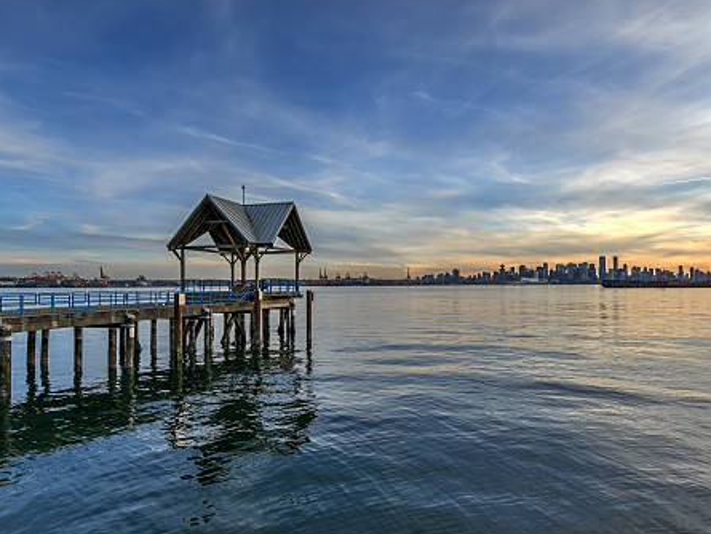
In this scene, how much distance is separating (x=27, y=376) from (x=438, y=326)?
4247 cm

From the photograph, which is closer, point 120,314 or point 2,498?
point 2,498

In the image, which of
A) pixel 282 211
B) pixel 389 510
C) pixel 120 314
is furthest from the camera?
pixel 282 211

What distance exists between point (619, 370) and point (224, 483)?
24632mm

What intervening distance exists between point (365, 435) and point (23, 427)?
12945mm

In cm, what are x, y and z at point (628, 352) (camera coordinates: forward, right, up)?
(3398, 2097, -661)

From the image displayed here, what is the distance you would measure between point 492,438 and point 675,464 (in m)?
5.35

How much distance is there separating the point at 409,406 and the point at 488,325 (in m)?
40.5

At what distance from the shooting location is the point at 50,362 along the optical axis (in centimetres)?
3572

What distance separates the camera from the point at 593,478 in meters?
12.0

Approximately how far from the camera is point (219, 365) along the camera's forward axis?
103 ft

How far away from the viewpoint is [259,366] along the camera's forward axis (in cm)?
3111

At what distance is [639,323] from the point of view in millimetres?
57108

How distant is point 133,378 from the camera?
27179 mm

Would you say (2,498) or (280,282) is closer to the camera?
(2,498)

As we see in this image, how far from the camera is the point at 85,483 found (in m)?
12.7

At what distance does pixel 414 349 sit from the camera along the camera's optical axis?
38.0 metres

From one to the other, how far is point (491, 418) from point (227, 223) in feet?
80.2

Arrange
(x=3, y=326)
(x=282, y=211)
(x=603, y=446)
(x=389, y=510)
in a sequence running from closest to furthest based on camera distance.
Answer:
(x=389, y=510) → (x=603, y=446) → (x=3, y=326) → (x=282, y=211)

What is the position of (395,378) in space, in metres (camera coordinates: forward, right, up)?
(26.25, 2.35, -6.42)

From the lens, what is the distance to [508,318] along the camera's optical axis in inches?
2666

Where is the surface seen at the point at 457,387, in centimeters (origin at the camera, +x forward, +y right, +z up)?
(2356, 535, -631)

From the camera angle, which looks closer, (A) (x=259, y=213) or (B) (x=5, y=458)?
(B) (x=5, y=458)
